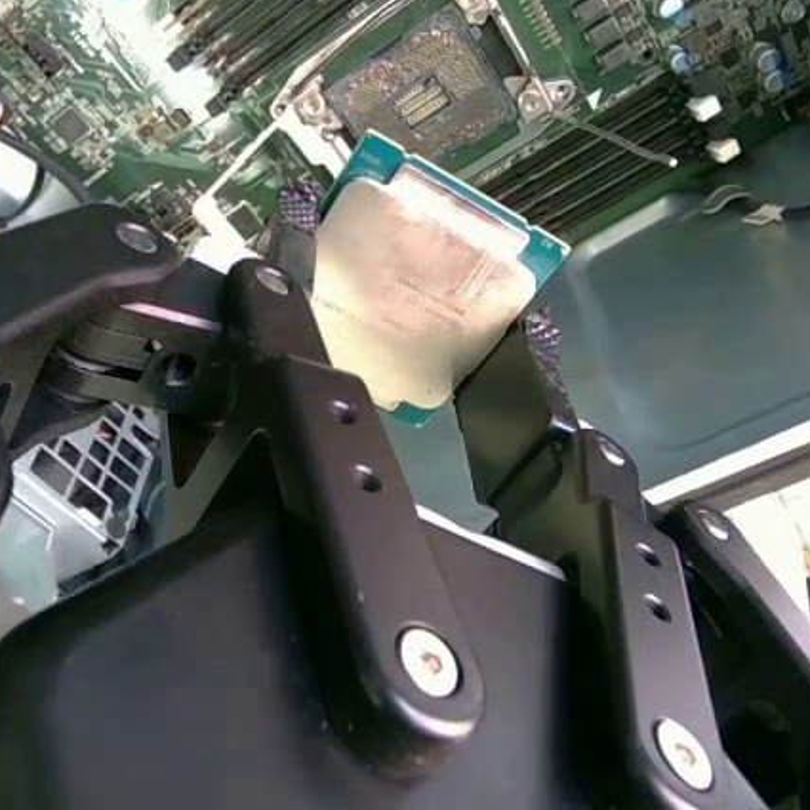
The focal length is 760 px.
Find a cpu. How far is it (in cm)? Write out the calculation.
Pixel: (429, 277)
Edges: (315, 228), (497, 340)
Size in pixels = sqrt((497 - 315)^2 + (340 - 228)^2) = 214 px
Real size ≈ 4.2 cm
Depth = focal length * real size / size in pixels = 760 * 4.2 / 214 = 14.9 cm
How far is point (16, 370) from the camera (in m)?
0.08
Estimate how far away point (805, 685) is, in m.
0.09
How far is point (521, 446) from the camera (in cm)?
13.2
